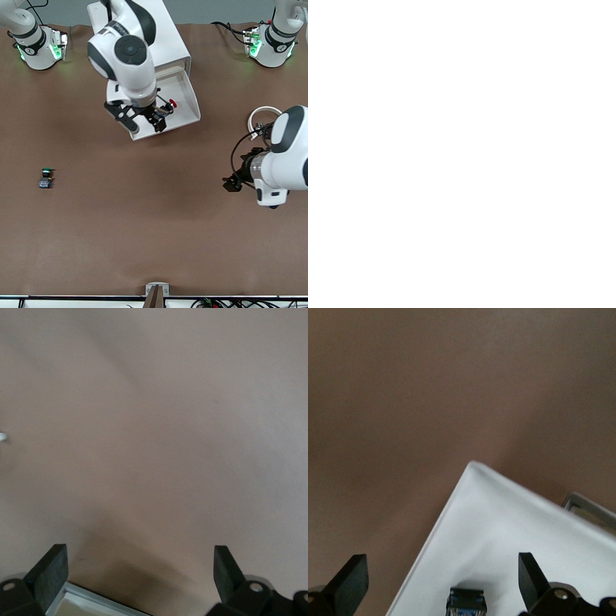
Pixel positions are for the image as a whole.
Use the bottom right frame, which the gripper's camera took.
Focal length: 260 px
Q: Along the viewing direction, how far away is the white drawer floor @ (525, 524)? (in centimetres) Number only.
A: 23.0
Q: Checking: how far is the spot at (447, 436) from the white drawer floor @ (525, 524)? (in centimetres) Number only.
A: 18.4
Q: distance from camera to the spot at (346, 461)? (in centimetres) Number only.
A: 37.6
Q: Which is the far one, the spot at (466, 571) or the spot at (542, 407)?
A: spot at (542, 407)
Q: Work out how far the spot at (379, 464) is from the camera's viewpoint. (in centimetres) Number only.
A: 37.6
